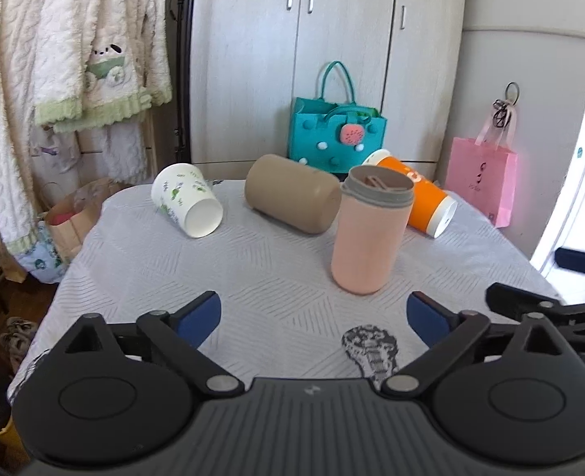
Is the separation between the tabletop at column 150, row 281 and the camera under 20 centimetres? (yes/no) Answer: No.
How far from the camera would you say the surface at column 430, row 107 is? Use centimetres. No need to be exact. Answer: 109 centimetres.
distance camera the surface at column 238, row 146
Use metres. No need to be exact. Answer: 1.03 metres.
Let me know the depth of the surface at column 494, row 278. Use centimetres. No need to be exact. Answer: 32 centimetres.
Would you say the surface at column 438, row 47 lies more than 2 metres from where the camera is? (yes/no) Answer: No.
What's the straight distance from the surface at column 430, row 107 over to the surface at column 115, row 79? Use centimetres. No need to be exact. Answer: 113 centimetres.
